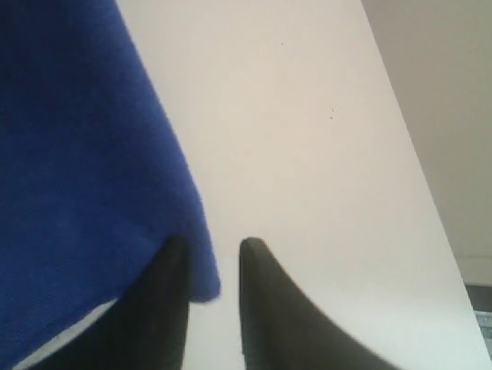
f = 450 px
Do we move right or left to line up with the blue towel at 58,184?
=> Should be left.
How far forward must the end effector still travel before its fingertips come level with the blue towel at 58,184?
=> Around 5.7 cm forward.
